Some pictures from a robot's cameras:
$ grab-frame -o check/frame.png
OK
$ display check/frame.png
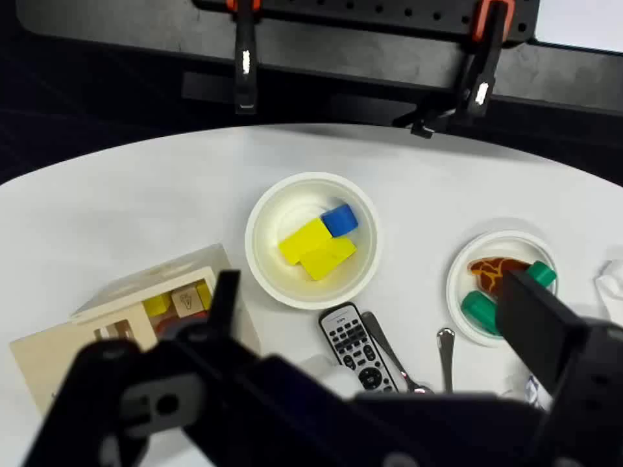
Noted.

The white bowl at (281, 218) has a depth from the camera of 22.8 inches.
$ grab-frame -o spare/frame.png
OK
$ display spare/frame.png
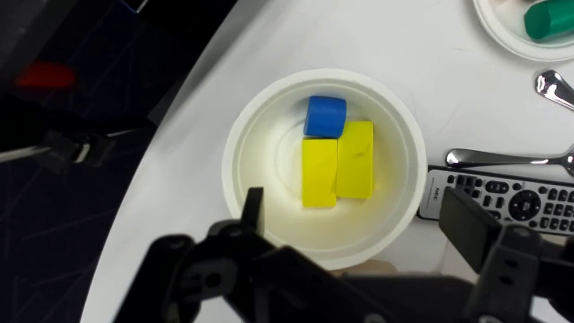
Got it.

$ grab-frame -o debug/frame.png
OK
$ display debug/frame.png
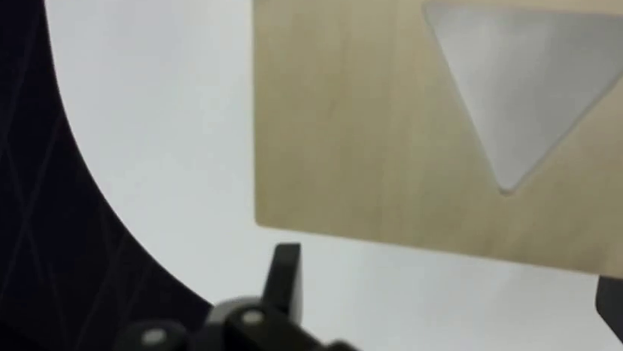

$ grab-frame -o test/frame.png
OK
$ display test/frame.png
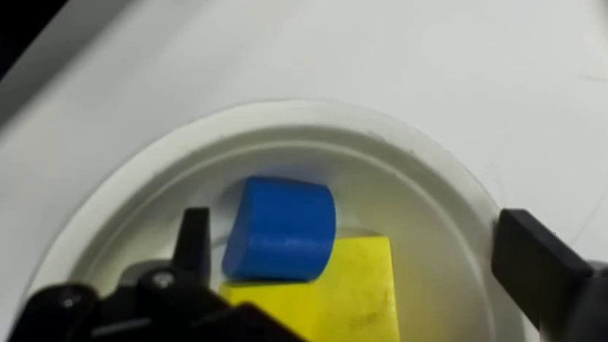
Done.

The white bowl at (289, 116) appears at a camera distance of 6.3 inches.
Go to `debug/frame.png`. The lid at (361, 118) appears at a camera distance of 5.0 inches.
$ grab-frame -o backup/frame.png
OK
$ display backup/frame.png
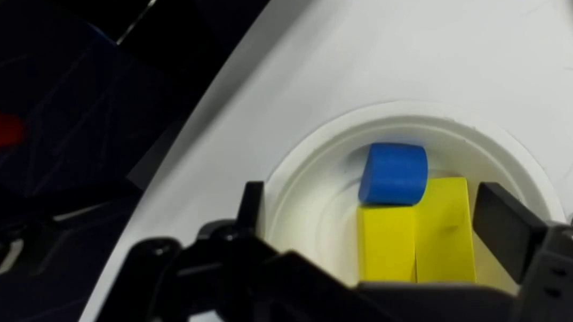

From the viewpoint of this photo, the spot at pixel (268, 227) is 7.4 inches away.
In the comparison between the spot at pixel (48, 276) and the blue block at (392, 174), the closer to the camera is the blue block at (392, 174).
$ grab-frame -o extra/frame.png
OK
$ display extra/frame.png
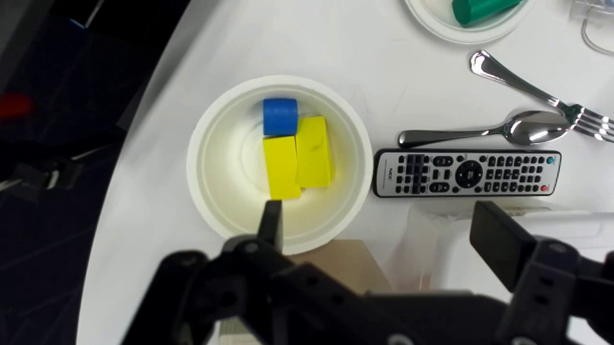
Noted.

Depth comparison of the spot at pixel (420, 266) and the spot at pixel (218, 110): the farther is the spot at pixel (420, 266).
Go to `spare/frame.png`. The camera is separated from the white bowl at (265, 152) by 11.5 inches.
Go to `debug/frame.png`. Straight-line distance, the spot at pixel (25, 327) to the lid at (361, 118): 63.8 inches.
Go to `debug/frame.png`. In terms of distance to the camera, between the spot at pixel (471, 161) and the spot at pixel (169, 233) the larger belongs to the spot at pixel (169, 233).
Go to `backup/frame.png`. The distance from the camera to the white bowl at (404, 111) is 7.2 inches.
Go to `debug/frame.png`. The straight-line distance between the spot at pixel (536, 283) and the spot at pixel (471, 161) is 6.6 inches.
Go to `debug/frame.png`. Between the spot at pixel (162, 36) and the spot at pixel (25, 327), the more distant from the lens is the spot at pixel (25, 327).
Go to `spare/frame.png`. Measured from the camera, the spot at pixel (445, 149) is 12.0 inches away.
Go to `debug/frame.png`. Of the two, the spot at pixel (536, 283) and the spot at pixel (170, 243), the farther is the spot at pixel (170, 243).
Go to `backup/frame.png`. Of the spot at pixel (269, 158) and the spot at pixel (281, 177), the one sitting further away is the spot at pixel (269, 158).
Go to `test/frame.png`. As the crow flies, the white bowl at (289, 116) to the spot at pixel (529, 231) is 2.8 inches.
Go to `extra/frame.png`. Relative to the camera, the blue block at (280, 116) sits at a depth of 12.1 inches.
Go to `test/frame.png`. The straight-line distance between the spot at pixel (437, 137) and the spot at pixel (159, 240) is 4.5 inches.
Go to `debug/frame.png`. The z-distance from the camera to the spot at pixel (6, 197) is 53.4 inches.
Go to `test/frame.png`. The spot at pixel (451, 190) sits 6.8 inches from the camera.
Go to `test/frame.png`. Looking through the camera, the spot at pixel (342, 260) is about 7.4 inches away.
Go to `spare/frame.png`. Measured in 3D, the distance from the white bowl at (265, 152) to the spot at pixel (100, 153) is 5.0 inches.
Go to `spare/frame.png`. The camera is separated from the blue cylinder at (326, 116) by 10.4 inches.
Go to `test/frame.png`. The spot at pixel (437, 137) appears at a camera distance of 8.5 inches.
